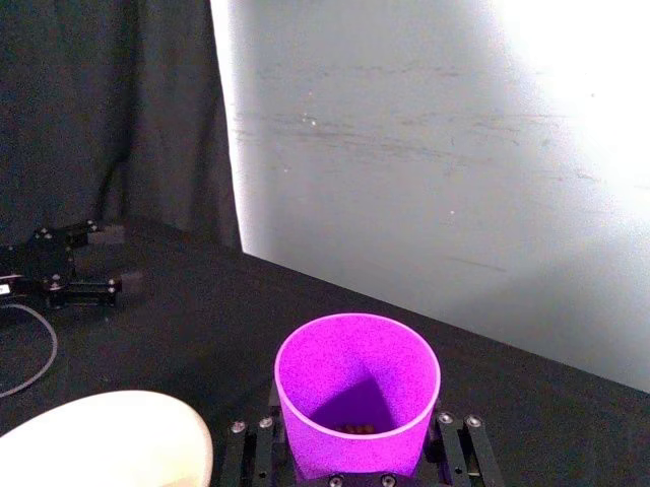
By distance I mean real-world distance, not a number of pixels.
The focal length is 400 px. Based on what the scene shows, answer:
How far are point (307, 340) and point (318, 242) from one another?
80.7 centimetres

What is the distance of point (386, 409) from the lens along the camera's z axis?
0.535 ft

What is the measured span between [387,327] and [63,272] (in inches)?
12.69

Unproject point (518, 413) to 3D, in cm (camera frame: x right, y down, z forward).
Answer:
(16.9, 14.7, 34.5)

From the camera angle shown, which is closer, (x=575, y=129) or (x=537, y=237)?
(x=575, y=129)

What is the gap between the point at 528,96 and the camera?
604mm

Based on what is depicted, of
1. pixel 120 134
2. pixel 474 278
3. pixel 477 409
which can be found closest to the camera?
pixel 477 409

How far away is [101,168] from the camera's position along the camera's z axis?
82.5 centimetres

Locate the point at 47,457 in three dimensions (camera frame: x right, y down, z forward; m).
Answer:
(-0.168, 0.129, 0.240)

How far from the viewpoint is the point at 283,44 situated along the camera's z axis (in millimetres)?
845

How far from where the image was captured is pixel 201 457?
222 millimetres

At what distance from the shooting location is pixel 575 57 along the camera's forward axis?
1.827ft

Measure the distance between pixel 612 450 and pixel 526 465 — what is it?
0.07 metres

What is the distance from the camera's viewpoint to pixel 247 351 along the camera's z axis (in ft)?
1.40

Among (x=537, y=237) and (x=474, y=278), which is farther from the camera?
(x=474, y=278)

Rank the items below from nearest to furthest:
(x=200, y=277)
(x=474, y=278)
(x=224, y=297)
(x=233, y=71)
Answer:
(x=224, y=297) < (x=200, y=277) < (x=474, y=278) < (x=233, y=71)

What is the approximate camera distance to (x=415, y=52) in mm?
685

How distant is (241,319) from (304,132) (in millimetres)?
523

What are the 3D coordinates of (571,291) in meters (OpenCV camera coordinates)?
(0.410, 0.079, 0.658)

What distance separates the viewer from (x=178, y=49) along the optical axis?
32.71 inches

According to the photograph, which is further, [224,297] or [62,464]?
[224,297]

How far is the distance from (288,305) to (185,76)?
0.61m
